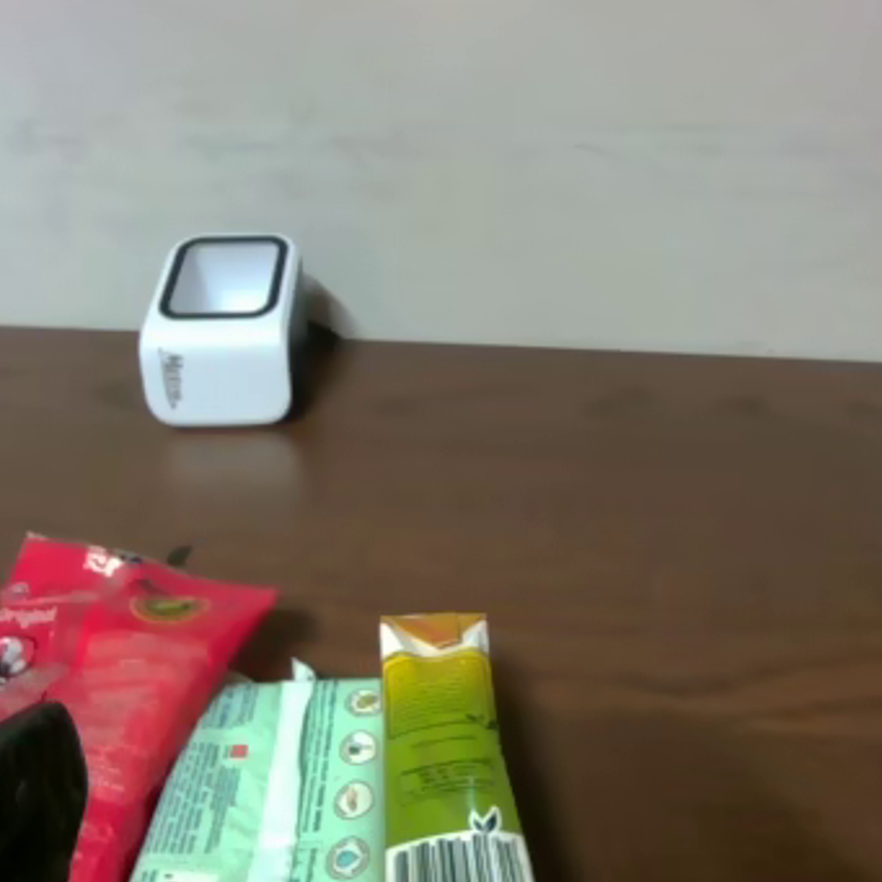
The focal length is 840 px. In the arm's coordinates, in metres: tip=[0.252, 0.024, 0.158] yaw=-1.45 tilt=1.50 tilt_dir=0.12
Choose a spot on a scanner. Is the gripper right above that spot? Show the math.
Scanner: at (221, 329)
Spot straight below the gripper: below the image
Error right in the image ~ -0.159 m
Error up in the image ~ 0.397 m
Image right, in the arm's axes = (cos(yaw), sin(yaw)) = (cos(-1.45), sin(-1.45)) = (0.121, -0.993)
Image up, in the arm's axes = (-sin(yaw), cos(yaw)) = (0.993, 0.121)
Move = error right * image right + error up * image up = -0.159 * (0.121, -0.993) + 0.397 * (0.993, 0.121) = (0.375, 0.206) m
Target = tip + move = (0.252, 0.024) + (0.375, 0.206) = (0.627, 0.230) m
Length of the move = sqrt(0.375**2 + 0.206**2) = 0.428 m
Lined up (within 0.02 m)? 0.428 >= 0.02, so no
